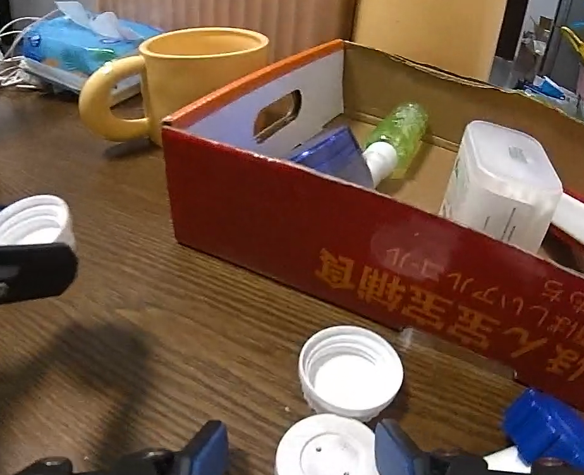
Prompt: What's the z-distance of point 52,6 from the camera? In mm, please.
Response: Around 3200 millimeters.

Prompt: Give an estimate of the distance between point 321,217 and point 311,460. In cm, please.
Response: Around 9.6 centimeters.

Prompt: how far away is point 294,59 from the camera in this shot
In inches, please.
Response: Around 12.1 inches.

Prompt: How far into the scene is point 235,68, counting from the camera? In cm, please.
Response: Around 30.7 centimeters.

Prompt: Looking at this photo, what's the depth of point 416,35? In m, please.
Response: Around 0.379 meters.

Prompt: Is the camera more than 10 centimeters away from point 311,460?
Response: Yes.

